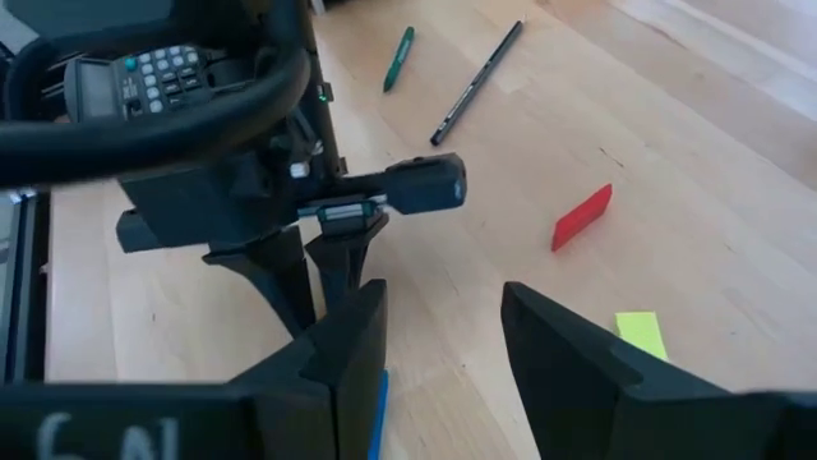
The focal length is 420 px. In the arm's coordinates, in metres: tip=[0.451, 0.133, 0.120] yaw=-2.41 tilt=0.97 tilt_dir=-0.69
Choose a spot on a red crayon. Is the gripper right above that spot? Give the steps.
Red crayon: pixel (581, 219)
Spot straight below the gripper: (480, 401)
Offset right in the image ≈ 0.069 m
Offset up in the image ≈ 0.096 m
Image right, in the arm's axes = (cos(yaw), sin(yaw)) = (cos(-2.41), sin(-2.41)) = (-0.744, -0.668)
Image up, in the arm's axes = (-sin(yaw), cos(yaw)) = (0.668, -0.744)
Move = offset right × image right + offset up × image up = 0.069 × (-0.744, -0.668) + 0.096 × (0.668, -0.744) = (0.013, -0.118) m
Goal = tip + move = (0.451, 0.133) + (0.013, -0.118) = (0.464, 0.015) m
Length of the move = √(0.013² + (-0.118)²) = 0.119 m
Lined up (within 0.02 m)? 0.119 ≥ 0.02, so no
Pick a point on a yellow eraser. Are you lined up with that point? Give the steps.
Yellow eraser: pixel (641, 335)
Spot straight below the gripper: (480, 401)
Offset right in the image ≈ 0.086 m
Offset up in the image ≈ 0.028 m
Image right, in the arm's axes = (cos(yaw), sin(yaw)) = (cos(-2.41), sin(-2.41)) = (-0.744, -0.668)
Image up, in the arm's axes = (-sin(yaw), cos(yaw)) = (0.668, -0.744)
Move = offset right × image right + offset up × image up = 0.086 × (-0.744, -0.668) + 0.028 × (0.668, -0.744) = (-0.045, -0.078) m
Goal = tip + move = (0.451, 0.133) + (-0.045, -0.078) = (0.406, 0.055) m
Length of the move = √((-0.045)² + (-0.078)²) = 0.090 m
Lined up (within 0.02 m)? 0.090 ≥ 0.02, so no
